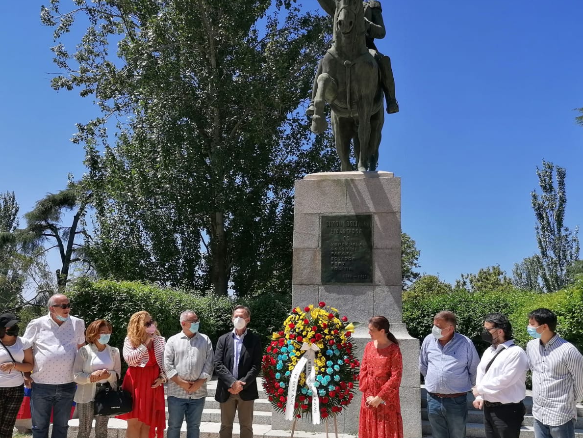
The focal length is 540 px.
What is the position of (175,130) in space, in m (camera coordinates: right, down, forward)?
(-3.67, -2.77, 17.10)

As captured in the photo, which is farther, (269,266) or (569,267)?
(569,267)

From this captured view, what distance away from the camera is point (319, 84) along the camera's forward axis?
329 inches

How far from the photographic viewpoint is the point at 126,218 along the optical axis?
18.1 m

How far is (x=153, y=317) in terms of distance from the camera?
10257 mm

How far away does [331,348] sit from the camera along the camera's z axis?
6.02 m

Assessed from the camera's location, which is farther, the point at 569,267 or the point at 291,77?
the point at 569,267

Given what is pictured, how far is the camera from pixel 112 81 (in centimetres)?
1875

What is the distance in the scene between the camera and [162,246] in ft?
58.2

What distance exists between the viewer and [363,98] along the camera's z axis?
841cm

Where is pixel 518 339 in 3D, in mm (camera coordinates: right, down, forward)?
(4257, 2262, 10173)

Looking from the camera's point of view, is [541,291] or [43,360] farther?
[541,291]

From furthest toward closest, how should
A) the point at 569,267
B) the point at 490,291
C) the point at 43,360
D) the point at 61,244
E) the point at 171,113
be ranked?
the point at 61,244
the point at 569,267
the point at 171,113
the point at 490,291
the point at 43,360

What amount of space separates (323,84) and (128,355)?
487cm

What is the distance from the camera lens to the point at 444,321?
5283mm

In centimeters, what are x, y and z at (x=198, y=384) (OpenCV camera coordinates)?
(-100, 179, 578)

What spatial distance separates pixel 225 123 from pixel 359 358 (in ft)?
41.7

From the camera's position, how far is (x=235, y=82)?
17168 mm

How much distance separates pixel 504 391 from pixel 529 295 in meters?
8.39

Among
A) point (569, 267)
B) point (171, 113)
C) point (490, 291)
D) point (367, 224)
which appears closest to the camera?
point (367, 224)

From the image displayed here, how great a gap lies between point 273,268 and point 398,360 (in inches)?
518

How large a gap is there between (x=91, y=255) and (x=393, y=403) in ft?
50.7

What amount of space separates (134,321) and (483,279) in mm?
42874
